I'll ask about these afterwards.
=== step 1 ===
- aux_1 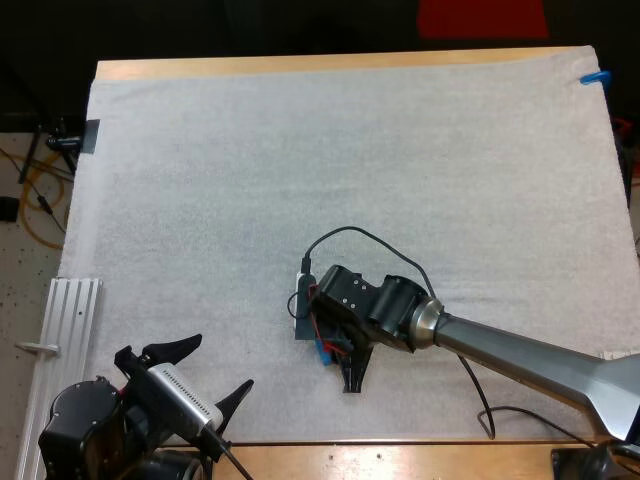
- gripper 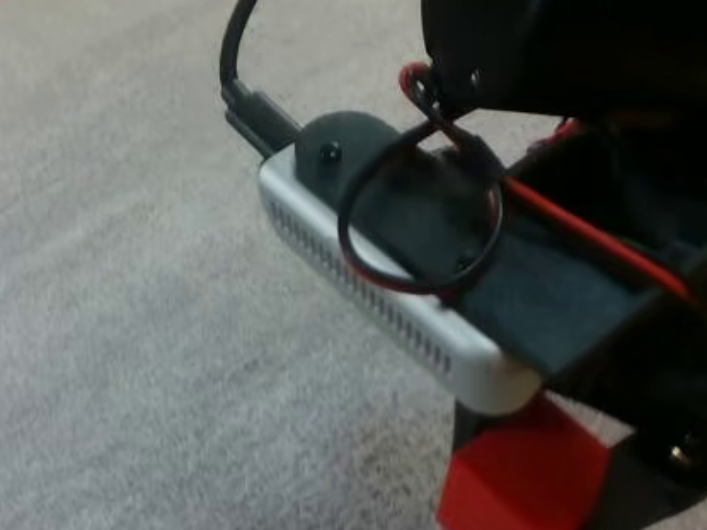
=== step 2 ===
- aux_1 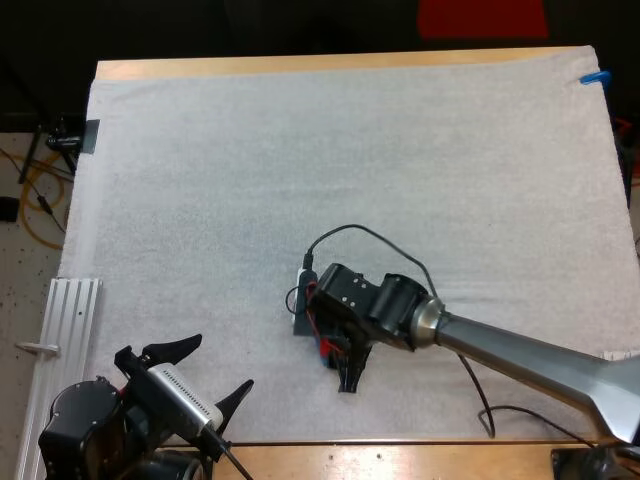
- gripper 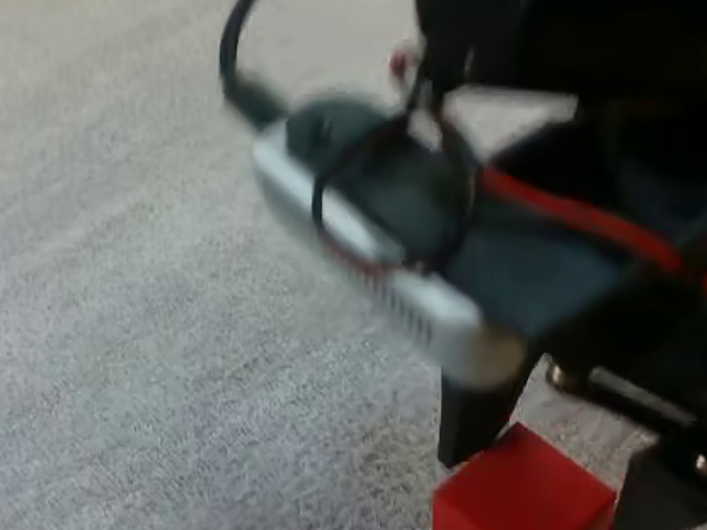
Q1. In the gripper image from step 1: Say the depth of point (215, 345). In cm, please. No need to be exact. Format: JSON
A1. {"value_cm": 45}

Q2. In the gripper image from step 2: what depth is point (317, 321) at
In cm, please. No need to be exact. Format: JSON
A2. {"value_cm": 45}

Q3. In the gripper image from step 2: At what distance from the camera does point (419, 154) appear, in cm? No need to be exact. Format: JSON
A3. {"value_cm": 24}

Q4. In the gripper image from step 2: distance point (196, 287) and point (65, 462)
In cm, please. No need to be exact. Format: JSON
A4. {"value_cm": 10}

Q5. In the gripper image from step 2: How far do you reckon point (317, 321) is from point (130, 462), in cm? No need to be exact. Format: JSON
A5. {"value_cm": 10}

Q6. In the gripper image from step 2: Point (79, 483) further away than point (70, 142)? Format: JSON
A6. {"value": false}

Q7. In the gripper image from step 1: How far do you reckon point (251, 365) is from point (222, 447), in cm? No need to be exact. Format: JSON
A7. {"value_cm": 4}

